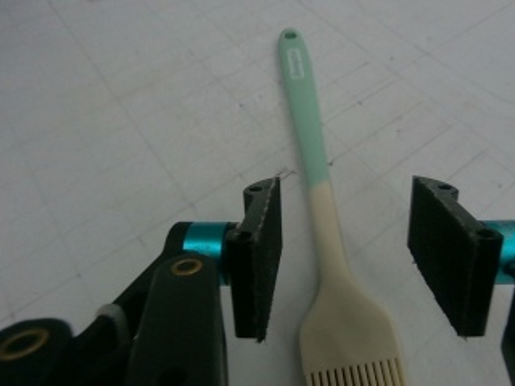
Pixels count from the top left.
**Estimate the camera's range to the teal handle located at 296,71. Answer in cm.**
approximately 18.4 centimeters

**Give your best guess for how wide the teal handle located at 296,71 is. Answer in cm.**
approximately 1.4 centimeters

